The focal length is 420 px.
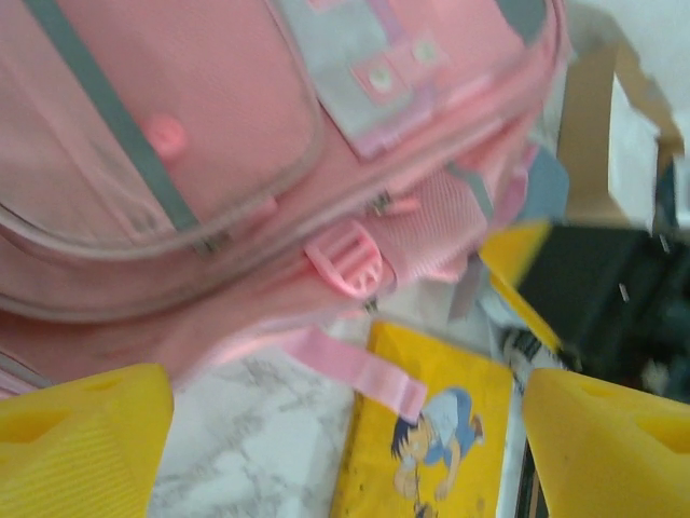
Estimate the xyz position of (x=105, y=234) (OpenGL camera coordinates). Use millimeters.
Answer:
(-84, 8, -147)

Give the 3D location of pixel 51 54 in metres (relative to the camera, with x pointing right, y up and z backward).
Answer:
(-0.101, 0.070, -0.144)

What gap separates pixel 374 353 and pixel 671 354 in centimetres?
16.1

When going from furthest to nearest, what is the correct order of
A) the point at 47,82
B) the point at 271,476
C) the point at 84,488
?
the point at 271,476, the point at 47,82, the point at 84,488

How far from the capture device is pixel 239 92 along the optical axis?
0.184m

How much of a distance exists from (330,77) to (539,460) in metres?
0.190

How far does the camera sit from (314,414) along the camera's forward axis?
0.846 feet

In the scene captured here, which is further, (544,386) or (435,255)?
(435,255)

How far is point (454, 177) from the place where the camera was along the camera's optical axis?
0.851ft

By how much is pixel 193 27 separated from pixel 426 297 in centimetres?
23.6

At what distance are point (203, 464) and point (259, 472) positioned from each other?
1.31 inches

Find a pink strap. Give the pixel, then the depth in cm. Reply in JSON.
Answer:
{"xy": [357, 367], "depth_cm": 27.6}

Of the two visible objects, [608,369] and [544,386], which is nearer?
[544,386]

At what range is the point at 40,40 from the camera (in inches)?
5.59

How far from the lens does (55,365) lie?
163mm

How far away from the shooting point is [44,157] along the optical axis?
5.65 inches

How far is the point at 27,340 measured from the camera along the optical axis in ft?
0.527

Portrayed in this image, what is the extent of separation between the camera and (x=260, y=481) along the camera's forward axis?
0.233 m
